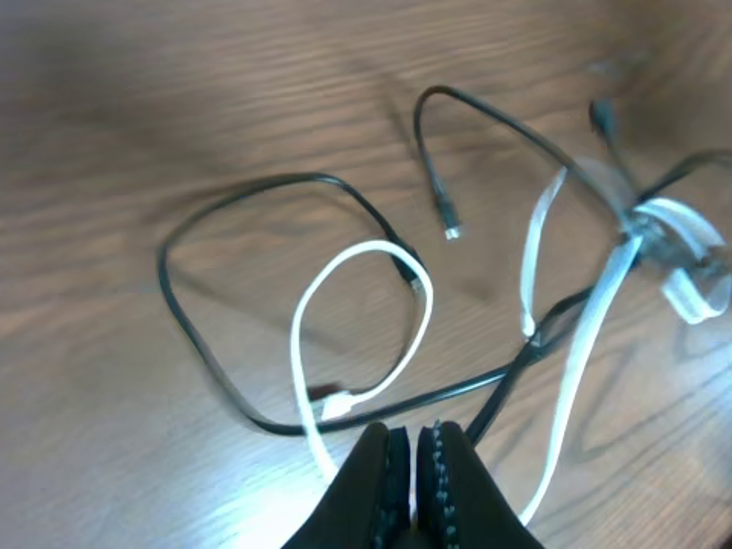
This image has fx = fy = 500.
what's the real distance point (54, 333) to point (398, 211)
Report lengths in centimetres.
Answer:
~20.8 cm
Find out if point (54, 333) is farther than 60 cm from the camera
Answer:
No
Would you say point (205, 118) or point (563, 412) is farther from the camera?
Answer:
Point (563, 412)
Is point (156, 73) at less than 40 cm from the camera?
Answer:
Yes
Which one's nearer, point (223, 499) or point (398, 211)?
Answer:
Point (223, 499)
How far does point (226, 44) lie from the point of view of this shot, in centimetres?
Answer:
~31.7 cm
